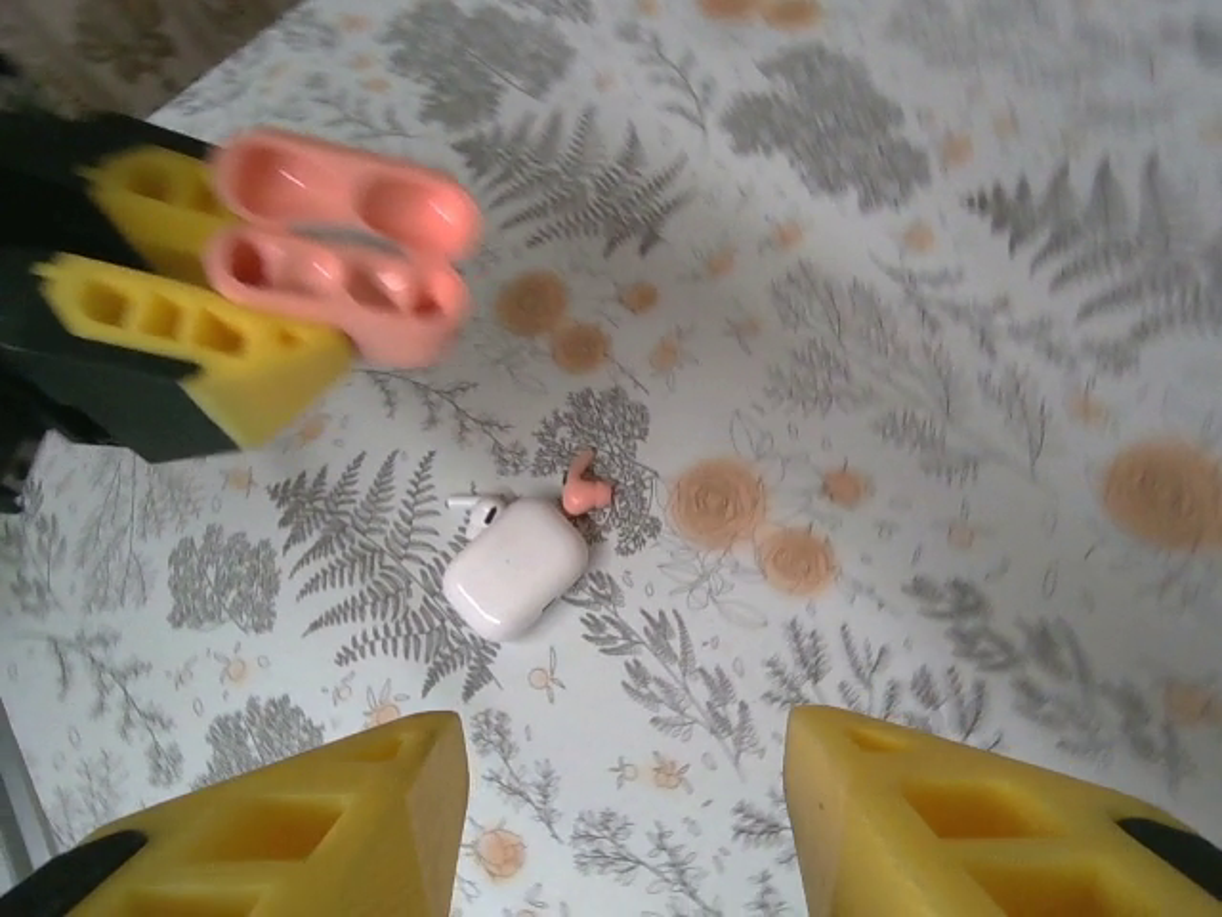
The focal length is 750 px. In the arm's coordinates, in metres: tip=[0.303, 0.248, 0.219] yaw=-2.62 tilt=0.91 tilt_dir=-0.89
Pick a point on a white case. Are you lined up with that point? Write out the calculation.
White case: at (512, 570)
Going straight down, the gripper lands at: (732, 796)
Gap right in the image ≈ -0.081 m
Gap up in the image ≈ 0.086 m
Image right, in the arm's axes = (cos(yaw), sin(yaw)) = (cos(-2.62), sin(-2.62)) = (-0.867, -0.498)
Image up, in the arm's axes = (-sin(yaw), cos(yaw)) = (0.498, -0.867)
Move = gap right × image right + gap up × image up = -0.081 × (-0.867, -0.498) + 0.086 × (0.498, -0.867) = (0.113, -0.034) m
Goal = tip + move = (0.303, 0.248) + (0.113, -0.034) = (0.416, 0.214) m
Distance to move = √(0.113² + (-0.034)²) = 0.118 m
Lined up (within 0.02 m)? 0.118 ≥ 0.02, so no
